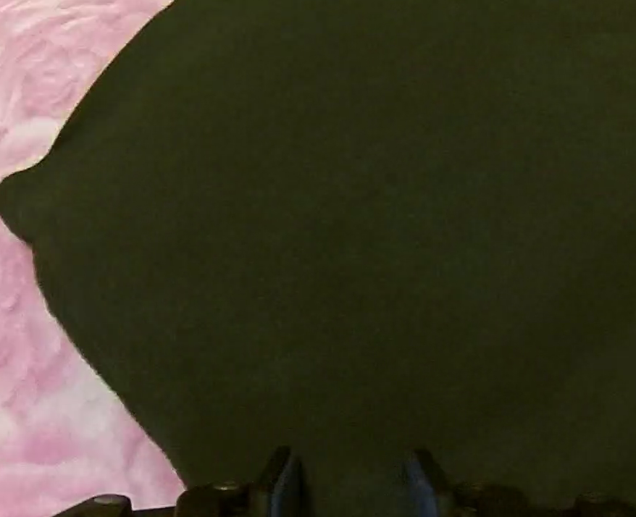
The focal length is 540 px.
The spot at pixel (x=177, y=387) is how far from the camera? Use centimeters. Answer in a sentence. The spot at pixel (x=177, y=387) has a depth from the camera of 16.6 centimeters.
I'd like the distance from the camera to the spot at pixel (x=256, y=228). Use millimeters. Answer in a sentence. The range from the camera to the spot at pixel (x=256, y=228) is 181 millimeters.
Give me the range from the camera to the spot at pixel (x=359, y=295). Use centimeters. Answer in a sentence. The spot at pixel (x=359, y=295) lies at roughly 16.7 centimeters from the camera.
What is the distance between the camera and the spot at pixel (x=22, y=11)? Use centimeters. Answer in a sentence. The estimated depth of the spot at pixel (x=22, y=11) from the camera is 28.4 centimeters.
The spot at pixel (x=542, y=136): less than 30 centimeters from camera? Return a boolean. true
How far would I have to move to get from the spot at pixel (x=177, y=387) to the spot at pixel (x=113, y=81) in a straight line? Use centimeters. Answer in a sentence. A straight line from the spot at pixel (x=177, y=387) to the spot at pixel (x=113, y=81) would be 14.0 centimeters long.
